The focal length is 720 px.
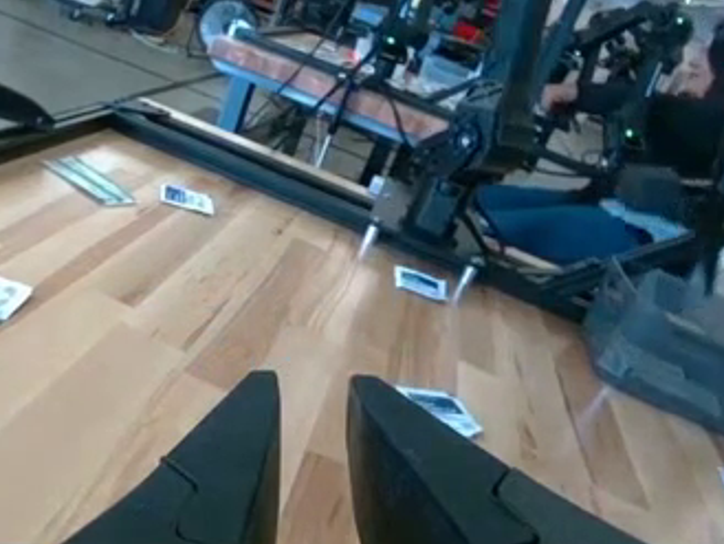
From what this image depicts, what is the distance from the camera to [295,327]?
1.711ft

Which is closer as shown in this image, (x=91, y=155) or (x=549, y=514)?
(x=549, y=514)

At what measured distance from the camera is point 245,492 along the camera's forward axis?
66 millimetres

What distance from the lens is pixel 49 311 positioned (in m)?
0.41

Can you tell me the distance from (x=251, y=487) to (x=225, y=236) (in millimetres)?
571

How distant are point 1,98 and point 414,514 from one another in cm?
65.2

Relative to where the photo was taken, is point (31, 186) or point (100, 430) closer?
point (100, 430)

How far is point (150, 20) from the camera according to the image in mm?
4367

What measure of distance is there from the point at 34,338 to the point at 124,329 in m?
0.06

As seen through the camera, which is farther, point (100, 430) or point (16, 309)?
point (16, 309)

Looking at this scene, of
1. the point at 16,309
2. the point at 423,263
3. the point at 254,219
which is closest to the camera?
the point at 16,309

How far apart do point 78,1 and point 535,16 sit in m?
4.45

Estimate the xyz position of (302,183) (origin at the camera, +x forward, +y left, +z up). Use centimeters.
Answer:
(80.4, 6.9, 9.9)

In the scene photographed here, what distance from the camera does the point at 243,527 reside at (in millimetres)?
60

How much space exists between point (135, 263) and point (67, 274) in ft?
0.20

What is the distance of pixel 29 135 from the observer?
617 mm

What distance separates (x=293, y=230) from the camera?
0.71 metres

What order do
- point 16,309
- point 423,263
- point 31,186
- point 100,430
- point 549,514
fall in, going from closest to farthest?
1. point 549,514
2. point 100,430
3. point 16,309
4. point 31,186
5. point 423,263

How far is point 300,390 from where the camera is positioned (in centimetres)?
44.4

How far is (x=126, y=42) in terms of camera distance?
171.61 inches

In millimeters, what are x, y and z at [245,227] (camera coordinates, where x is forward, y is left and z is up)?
(660, 110, 41)

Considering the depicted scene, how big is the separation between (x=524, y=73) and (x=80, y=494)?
0.56 metres

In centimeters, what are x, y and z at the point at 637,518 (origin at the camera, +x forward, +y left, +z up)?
(47.4, -17.2, -15.6)
